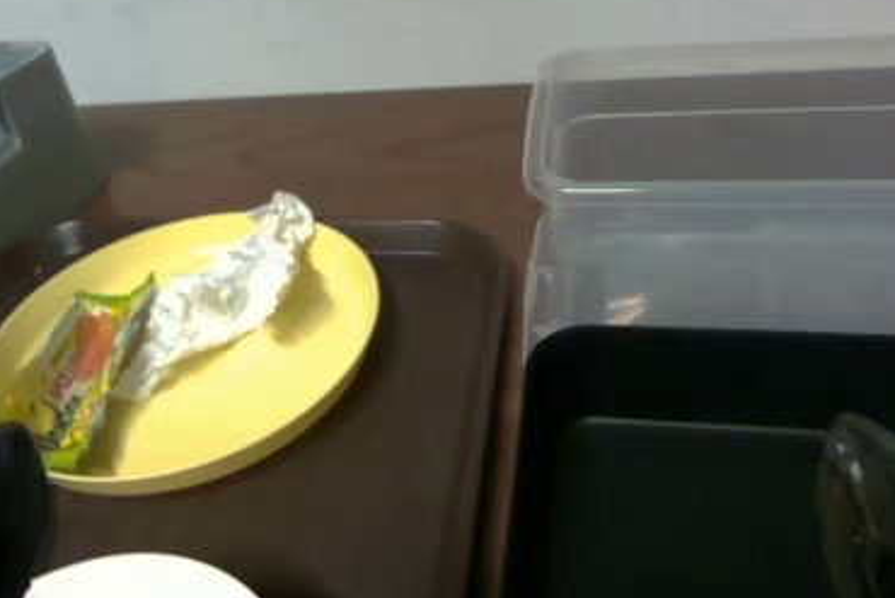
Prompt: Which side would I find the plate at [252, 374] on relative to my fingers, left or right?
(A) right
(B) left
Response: (B)

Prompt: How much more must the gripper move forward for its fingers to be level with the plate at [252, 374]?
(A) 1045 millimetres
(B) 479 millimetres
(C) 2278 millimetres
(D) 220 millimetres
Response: (D)

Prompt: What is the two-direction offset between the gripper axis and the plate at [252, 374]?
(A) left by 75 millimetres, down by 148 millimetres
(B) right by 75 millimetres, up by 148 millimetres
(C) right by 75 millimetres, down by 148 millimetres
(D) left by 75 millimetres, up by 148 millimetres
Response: (A)

